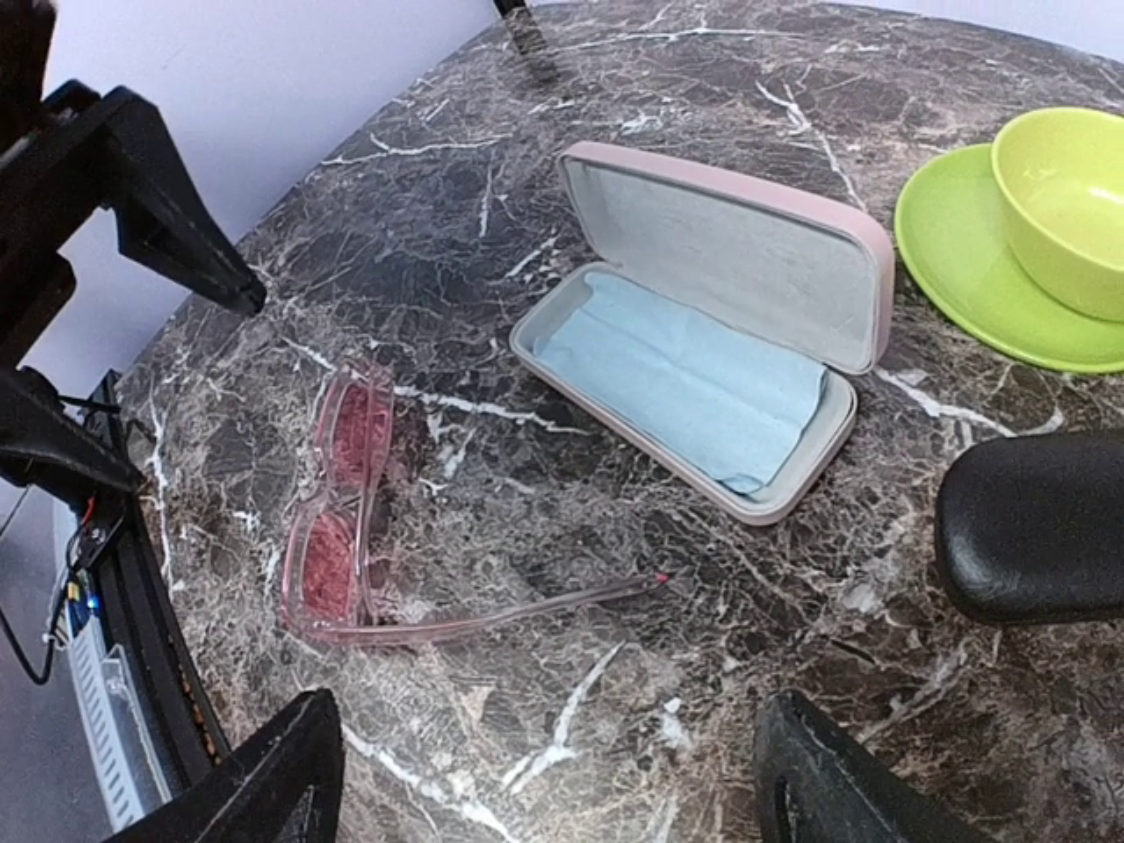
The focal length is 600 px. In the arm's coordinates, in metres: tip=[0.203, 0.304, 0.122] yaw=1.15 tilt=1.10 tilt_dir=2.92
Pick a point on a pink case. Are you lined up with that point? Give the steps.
Pink case: pixel (785, 264)
Spot straight below the gripper: (674, 755)
Offset right in the picture ≈ 0.075 m
Offset up in the picture ≈ 0.164 m
Picture right, in the arm's axes = (cos(yaw), sin(yaw)) = (cos(1.15), sin(1.15)) = (0.408, 0.913)
Picture up, in the arm's axes = (-sin(yaw), cos(yaw)) = (-0.913, 0.408)
Move = offset right · picture right + offset up · picture up = 0.075 · (0.408, 0.913) + 0.164 · (-0.913, 0.408) = (-0.119, 0.135) m
Target = tip + move = (0.203, 0.304) + (-0.119, 0.135) = (0.084, 0.439) m
Length of the move = √((-0.119)² + 0.135²) = 0.180 m
Lined up (within 0.02 m)? 0.180 ≥ 0.02, so no
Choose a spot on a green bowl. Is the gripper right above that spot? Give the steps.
Green bowl: pixel (1031, 171)
Spot straight below the gripper: (674, 755)
Offset right in the picture ≈ 0.216 m
Offset up in the picture ≈ 0.198 m
Picture right, in the arm's axes = (cos(yaw), sin(yaw)) = (cos(1.15), sin(1.15)) = (0.408, 0.913)
Picture up, in the arm's axes = (-sin(yaw), cos(yaw)) = (-0.913, 0.408)
Move = offset right · picture right + offset up · picture up = 0.216 · (0.408, 0.913) + 0.198 · (-0.913, 0.408) = (-0.093, 0.278) m
Target = tip + move = (0.203, 0.304) + (-0.093, 0.278) = (0.110, 0.582) m
Length of the move = √((-0.093)² + 0.278²) = 0.293 m
Lined up (within 0.02 m)? 0.293 ≥ 0.02, so no
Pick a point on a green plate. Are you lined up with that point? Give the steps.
Green plate: pixel (954, 250)
Spot straight below the gripper: (674, 755)
Offset right in the picture ≈ 0.166 m
Offset up in the picture ≈ 0.185 m
Picture right, in the arm's axes = (cos(yaw), sin(yaw)) = (cos(1.15), sin(1.15)) = (0.408, 0.913)
Picture up, in the arm's axes = (-sin(yaw), cos(yaw)) = (-0.913, 0.408)
Move = offset right · picture right + offset up · picture up = 0.166 · (0.408, 0.913) + 0.185 · (-0.913, 0.408) = (-0.101, 0.227) m
Target = tip + move = (0.203, 0.304) + (-0.101, 0.227) = (0.102, 0.531) m
Length of the move = √((-0.101)² + 0.227²) = 0.248 m
Lined up (within 0.02 m)? 0.248 ≥ 0.02, so no
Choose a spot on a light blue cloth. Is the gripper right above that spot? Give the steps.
Light blue cloth: pixel (727, 399)
Spot straight below the gripper: (674, 755)
Offset right in the picture ≈ 0.039 m
Offset up in the picture ≈ 0.136 m
Picture right, in the arm's axes = (cos(yaw), sin(yaw)) = (cos(1.15), sin(1.15)) = (0.408, 0.913)
Picture up, in the arm's axes = (-sin(yaw), cos(yaw)) = (-0.913, 0.408)
Move = offset right · picture right + offset up · picture up = 0.039 · (0.408, 0.913) + 0.136 · (-0.913, 0.408) = (-0.108, 0.091) m
Target = tip + move = (0.203, 0.304) + (-0.108, 0.091) = (0.095, 0.395) m
Length of the move = √((-0.108)² + 0.091²) = 0.141 m
Lined up (within 0.02 m)? 0.141 ≥ 0.02, so no
